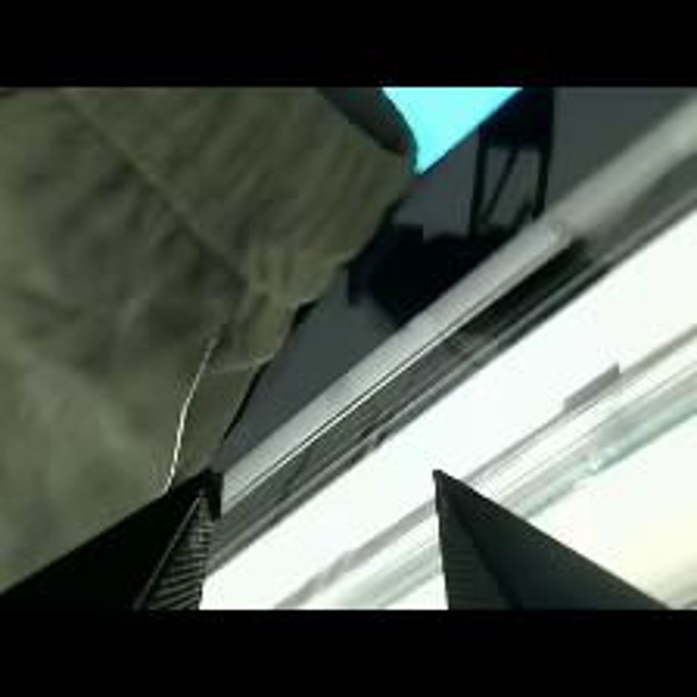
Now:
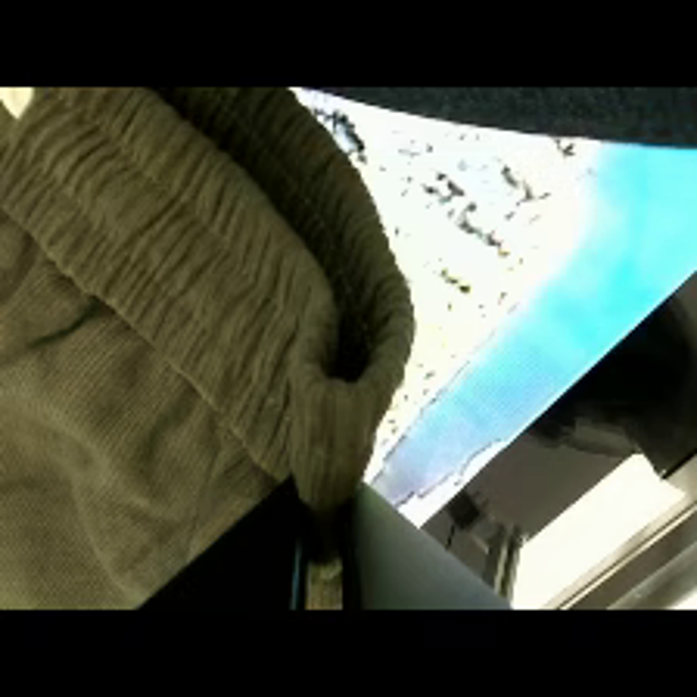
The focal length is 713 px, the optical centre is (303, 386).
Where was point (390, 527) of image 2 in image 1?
on the gripper
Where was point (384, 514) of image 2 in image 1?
on the gripper
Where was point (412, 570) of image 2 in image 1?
on the gripper
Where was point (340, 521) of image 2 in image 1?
on the gripper
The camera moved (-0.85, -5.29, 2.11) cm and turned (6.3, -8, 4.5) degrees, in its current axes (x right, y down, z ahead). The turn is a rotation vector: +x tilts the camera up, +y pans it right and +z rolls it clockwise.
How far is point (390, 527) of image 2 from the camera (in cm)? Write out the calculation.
Match in image 1: it moves with the camera, so can't triangulate
Depth ≈ 13.2 cm
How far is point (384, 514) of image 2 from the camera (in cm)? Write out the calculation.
Match in image 1: it moves with the camera, so can't triangulate
Depth ≈ 13.9 cm
